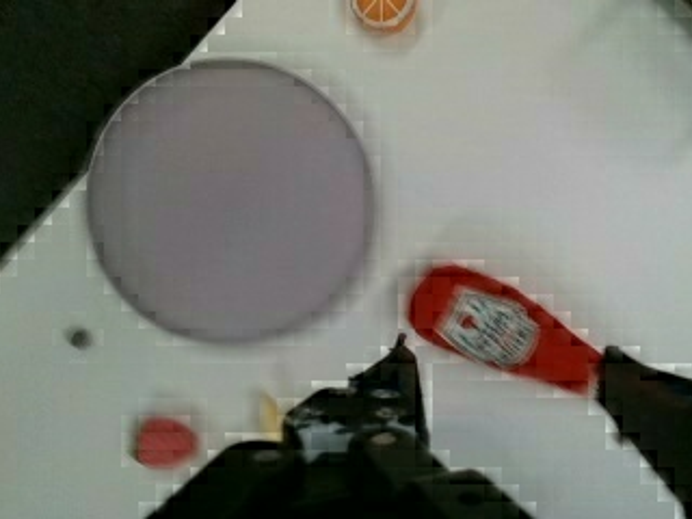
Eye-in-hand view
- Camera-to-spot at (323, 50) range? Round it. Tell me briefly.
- 23 inches, roughly.
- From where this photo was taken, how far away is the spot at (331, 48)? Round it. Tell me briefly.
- 23 inches from the camera.
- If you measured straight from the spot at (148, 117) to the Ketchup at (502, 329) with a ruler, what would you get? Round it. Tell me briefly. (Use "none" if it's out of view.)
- roughly 14 inches
